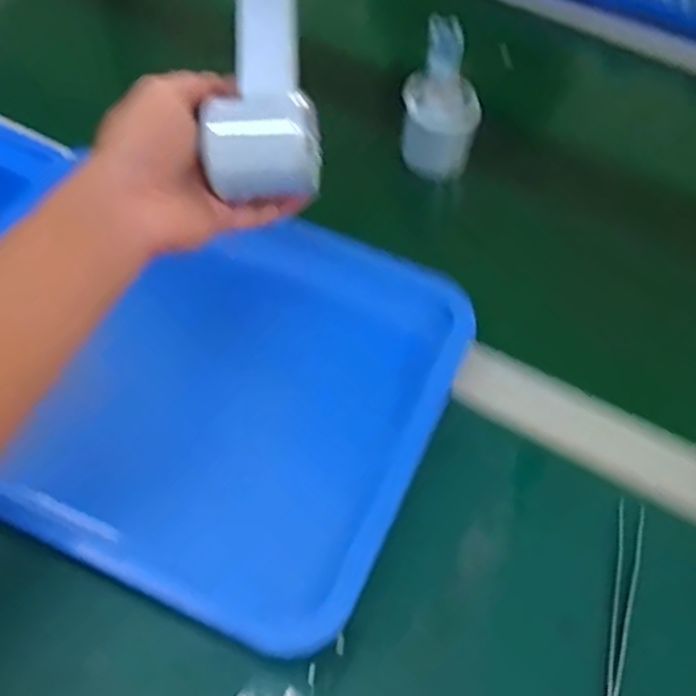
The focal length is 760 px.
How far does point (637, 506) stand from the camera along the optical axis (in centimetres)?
46.6

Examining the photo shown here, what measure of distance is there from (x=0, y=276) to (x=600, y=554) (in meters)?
0.362

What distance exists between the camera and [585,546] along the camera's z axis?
1.490 feet

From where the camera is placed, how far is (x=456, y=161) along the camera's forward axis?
0.619 meters

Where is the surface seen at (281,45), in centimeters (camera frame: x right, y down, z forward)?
(-3.9, -18.0, 45.5)

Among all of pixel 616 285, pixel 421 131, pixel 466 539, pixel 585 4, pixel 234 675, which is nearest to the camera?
pixel 234 675

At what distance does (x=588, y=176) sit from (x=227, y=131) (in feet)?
1.950

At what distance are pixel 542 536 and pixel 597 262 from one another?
0.507 m

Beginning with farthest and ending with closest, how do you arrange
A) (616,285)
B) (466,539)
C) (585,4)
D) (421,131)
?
(616,285) > (585,4) > (421,131) > (466,539)

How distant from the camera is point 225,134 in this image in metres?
0.418

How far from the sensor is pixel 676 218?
84.0 centimetres

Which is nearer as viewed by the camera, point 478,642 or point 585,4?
point 478,642

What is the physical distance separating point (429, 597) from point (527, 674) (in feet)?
0.220

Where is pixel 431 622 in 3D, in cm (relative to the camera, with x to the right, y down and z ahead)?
(4.8, 15.8, 43.7)

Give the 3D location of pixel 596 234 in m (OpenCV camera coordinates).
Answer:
(0.289, -0.132, 0.890)

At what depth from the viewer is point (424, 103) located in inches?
23.47

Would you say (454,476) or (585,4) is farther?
(585,4)

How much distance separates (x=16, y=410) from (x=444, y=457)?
251 millimetres

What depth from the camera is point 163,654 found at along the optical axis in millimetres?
421

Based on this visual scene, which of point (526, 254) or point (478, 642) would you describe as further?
point (526, 254)

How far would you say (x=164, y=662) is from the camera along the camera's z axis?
0.419 metres

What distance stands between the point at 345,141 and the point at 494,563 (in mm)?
564

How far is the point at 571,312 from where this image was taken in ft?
2.926
